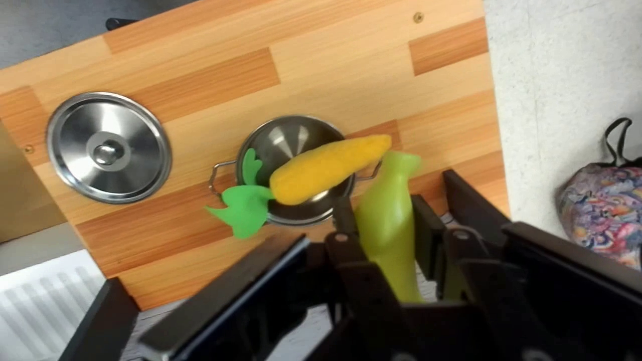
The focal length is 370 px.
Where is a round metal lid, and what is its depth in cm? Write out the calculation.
Pixel: (108, 144)
Edges: (47, 147), (169, 147)
Apparent size = 169 - 47 = 122 px
Actual size: about 9.7 cm
Depth = focal length * actual size / apparent size = 370 * 9.7 / 122 = 29.4 cm
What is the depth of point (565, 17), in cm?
82.0
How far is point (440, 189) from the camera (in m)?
0.35
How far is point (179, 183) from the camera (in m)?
0.33
